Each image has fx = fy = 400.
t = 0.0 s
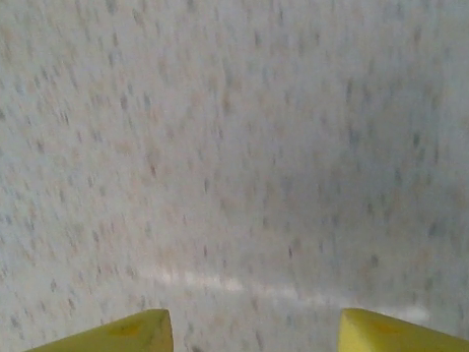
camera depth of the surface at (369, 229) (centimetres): 13
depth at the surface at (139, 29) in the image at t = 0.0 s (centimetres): 14
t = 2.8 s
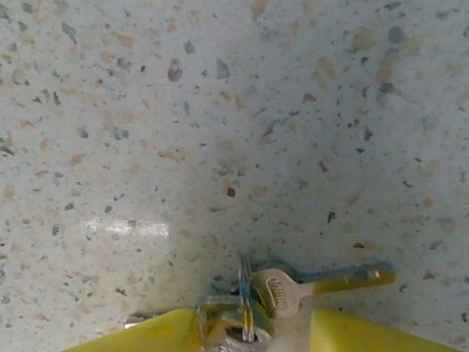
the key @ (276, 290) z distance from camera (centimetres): 9
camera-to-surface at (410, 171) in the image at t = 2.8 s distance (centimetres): 8
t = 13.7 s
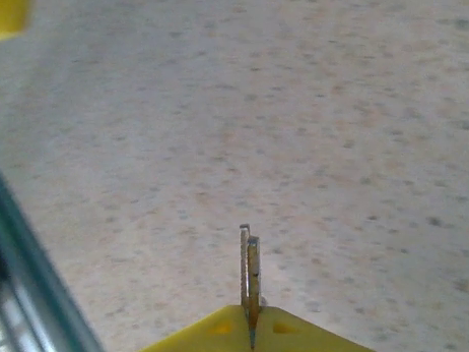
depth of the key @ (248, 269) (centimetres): 9
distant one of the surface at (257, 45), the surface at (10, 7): surface at (257, 45)
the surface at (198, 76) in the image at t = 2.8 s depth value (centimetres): 8
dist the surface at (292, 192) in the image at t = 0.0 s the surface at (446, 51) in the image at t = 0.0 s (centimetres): 6
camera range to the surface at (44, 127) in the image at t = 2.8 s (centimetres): 9
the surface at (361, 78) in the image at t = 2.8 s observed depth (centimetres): 7
